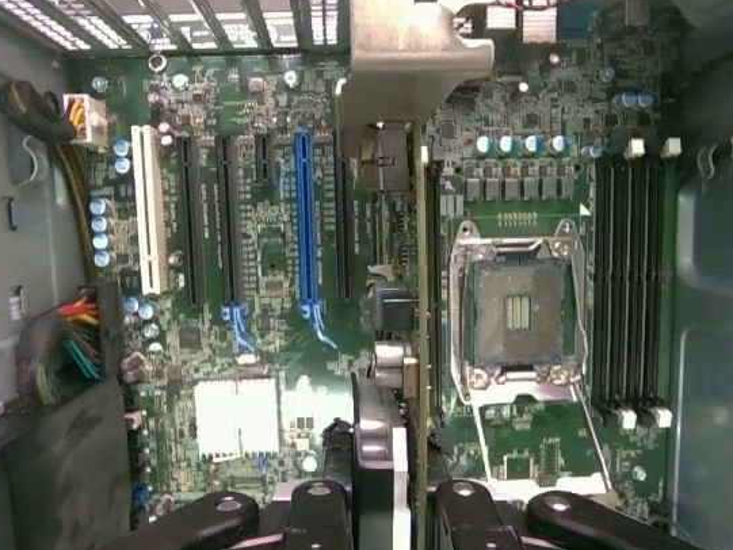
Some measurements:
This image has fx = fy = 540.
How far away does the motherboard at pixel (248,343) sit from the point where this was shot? The picture puts the motherboard at pixel (248,343) at a depth of 291 millimeters.
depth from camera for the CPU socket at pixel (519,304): The estimated depth of the CPU socket at pixel (519,304) from the camera is 300 millimeters.
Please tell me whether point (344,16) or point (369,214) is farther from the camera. In this photo, of point (344,16) and point (369,214), the more distant one is point (369,214).
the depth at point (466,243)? Seen from the camera, point (466,243) lies at a depth of 292 millimeters.
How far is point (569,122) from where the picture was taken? Point (569,122) lies at roughly 293 millimeters from the camera.
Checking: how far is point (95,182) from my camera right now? Point (95,182) appears at a camera distance of 280 millimeters.
